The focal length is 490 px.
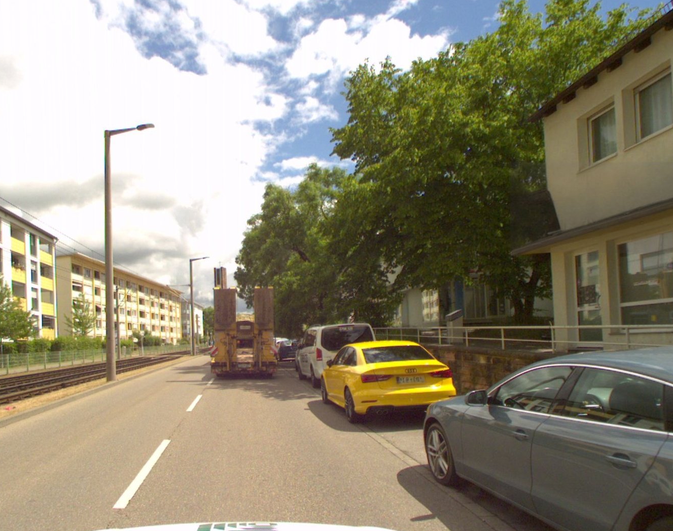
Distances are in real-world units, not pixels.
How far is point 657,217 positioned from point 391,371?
6183mm

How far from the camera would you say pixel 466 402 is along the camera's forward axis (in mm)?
4500

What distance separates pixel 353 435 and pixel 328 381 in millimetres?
3170

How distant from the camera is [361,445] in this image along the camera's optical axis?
6.87 m

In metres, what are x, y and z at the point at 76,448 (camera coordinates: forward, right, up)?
(6.08, -3.65, -2.51)

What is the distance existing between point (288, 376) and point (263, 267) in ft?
35.8

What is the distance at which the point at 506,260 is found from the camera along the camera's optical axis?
2092 cm

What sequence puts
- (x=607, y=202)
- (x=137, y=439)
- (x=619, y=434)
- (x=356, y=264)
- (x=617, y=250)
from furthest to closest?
1. (x=356, y=264)
2. (x=617, y=250)
3. (x=607, y=202)
4. (x=137, y=439)
5. (x=619, y=434)

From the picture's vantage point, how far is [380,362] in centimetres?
859

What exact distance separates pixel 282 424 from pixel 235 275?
4695 cm

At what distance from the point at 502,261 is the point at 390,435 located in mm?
12012

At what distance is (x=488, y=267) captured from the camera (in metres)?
17.0

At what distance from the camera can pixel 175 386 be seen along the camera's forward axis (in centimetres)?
1482

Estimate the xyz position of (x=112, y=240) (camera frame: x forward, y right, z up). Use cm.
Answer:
(1785, -863, 102)

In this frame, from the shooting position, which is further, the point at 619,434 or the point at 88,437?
the point at 88,437

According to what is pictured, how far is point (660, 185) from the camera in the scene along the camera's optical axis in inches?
411

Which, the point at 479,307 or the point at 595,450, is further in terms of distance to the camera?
the point at 479,307

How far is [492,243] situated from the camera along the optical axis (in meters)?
17.2

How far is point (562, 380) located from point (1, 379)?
2342 cm

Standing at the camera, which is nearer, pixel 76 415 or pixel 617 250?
pixel 76 415

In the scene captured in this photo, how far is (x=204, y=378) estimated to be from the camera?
17739mm

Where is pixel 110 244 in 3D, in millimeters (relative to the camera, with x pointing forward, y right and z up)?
(17725, -8659, 860)

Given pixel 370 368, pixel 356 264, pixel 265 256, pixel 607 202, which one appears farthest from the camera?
pixel 265 256
